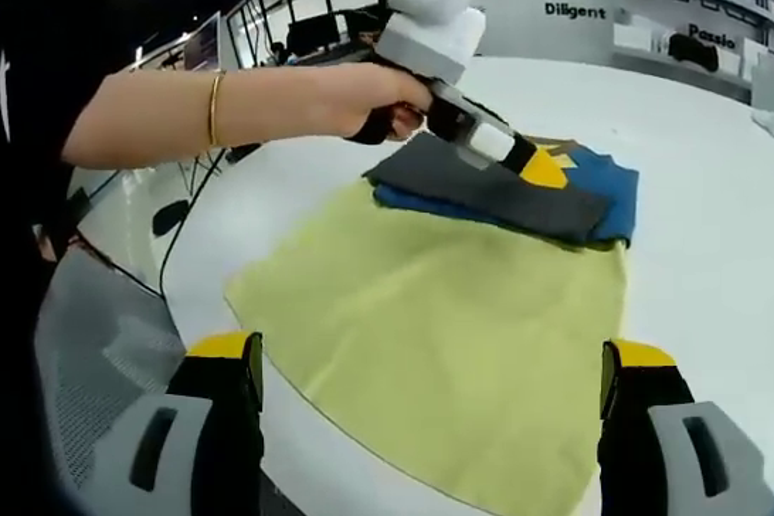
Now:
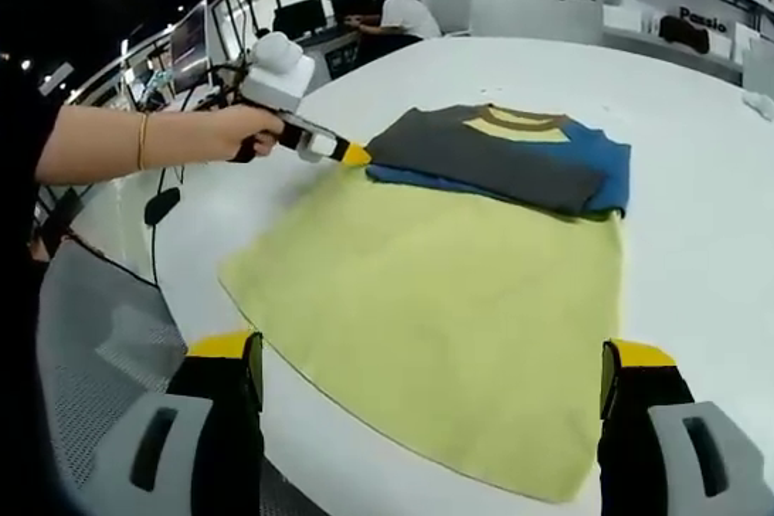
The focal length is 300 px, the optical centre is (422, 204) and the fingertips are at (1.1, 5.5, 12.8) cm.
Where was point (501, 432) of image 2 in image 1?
[497, 457]
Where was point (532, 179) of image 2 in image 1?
[538, 206]
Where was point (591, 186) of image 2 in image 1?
[597, 214]
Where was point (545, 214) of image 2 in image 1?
[550, 243]
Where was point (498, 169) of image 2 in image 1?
[504, 196]
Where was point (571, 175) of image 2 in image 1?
[578, 202]
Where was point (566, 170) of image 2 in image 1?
[572, 197]
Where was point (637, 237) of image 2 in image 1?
[641, 265]
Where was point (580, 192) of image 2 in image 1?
[586, 219]
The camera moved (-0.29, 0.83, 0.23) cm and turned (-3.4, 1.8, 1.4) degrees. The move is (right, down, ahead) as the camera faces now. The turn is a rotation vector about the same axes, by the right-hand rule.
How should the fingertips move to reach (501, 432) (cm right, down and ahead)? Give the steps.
Match in image 1: (497, 457)
Lens distortion: too large to triangulate
Depth by eye ≈ 13.8 cm
Right of the camera ≈ 4.7 cm
Down from the camera ≈ 13.8 cm
Offset = (right, down, depth) − fingertips = (4.7, 13.8, 13.8) − (1.1, 5.5, 12.8) = (3.6, 8.3, 1.0) cm
Between the fingers? no
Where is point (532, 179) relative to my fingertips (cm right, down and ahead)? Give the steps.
Match in image 1: (538, 206)
Lens distortion: small
Corrected for the turn = (538, 206) rotated by (3.4, -1.8, -1.4) degrees = (527, 186)
Parallax in y = 186 − 179 = 7 px, too small to triangulate
Depth by eye ≈ 30.1 cm
Right of the camera ≈ 11.5 cm
Down from the camera ≈ -2.7 cm
Offset = (right, down, depth) − fingertips = (11.5, -2.7, 30.1) − (1.1, 5.5, 12.8) = (10.4, -8.2, 17.3) cm
Between the fingers? no
